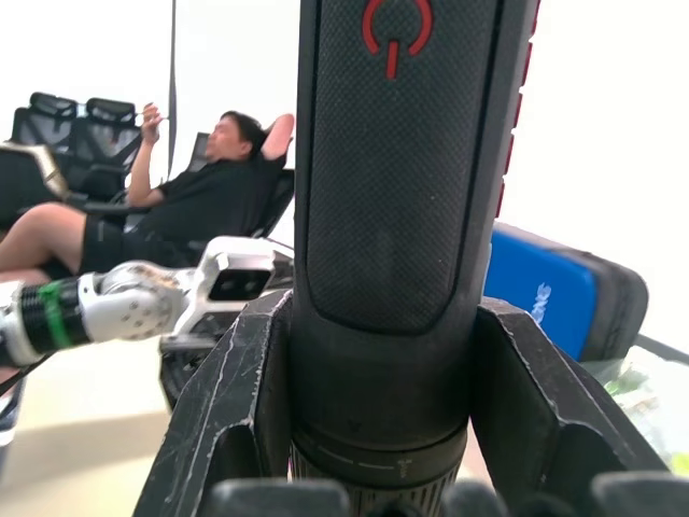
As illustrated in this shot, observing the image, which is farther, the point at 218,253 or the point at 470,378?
the point at 218,253

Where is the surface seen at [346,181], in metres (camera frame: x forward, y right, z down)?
(0.062, 0.000, -0.011)

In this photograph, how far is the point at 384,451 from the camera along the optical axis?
0.245 feet

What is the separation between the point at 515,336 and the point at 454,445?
1.04 inches

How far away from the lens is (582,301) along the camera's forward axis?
20.97 inches

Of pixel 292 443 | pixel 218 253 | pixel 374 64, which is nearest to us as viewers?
pixel 374 64

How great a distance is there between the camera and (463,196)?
0.204 ft

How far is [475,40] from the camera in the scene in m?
0.06

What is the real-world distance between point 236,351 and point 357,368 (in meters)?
0.02

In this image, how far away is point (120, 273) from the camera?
349 millimetres

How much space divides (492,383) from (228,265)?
24.9 cm

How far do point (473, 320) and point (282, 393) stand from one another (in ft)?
0.12

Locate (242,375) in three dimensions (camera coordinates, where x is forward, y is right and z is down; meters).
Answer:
(0.062, -0.015, 0.018)

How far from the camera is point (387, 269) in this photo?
64 millimetres

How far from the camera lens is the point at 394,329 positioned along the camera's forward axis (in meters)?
0.07

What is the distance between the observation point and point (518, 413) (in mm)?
65

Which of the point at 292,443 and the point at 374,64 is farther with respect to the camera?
the point at 292,443

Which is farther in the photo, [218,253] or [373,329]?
[218,253]

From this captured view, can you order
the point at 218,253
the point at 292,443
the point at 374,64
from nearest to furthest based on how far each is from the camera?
1. the point at 374,64
2. the point at 292,443
3. the point at 218,253

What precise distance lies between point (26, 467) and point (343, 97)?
17.09 inches

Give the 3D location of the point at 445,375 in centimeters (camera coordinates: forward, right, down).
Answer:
(7.3, 1.7, 2.1)

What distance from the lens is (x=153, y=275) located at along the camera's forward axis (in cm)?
35.8
